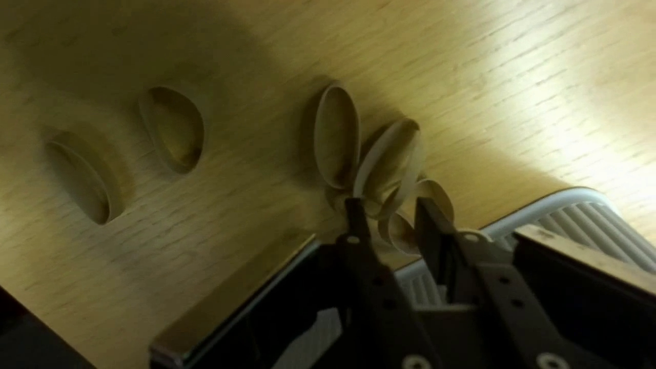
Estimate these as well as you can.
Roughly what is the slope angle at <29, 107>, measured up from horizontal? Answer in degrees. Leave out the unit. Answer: 0
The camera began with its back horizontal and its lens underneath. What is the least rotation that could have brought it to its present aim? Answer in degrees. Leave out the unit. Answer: 24
